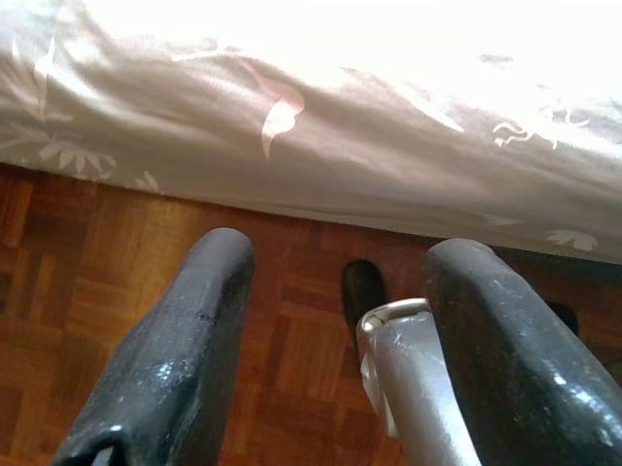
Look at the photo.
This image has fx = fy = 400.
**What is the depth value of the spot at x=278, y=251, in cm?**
The spot at x=278, y=251 sits about 69.5 cm away.

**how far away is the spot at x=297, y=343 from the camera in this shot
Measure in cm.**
69.6 cm.

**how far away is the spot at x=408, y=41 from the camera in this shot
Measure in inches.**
That's 10.0 in.

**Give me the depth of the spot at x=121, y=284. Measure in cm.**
Roughly 72.2 cm.

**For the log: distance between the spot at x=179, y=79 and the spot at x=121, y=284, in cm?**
Approximately 55.1 cm.

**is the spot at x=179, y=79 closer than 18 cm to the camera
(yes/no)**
no

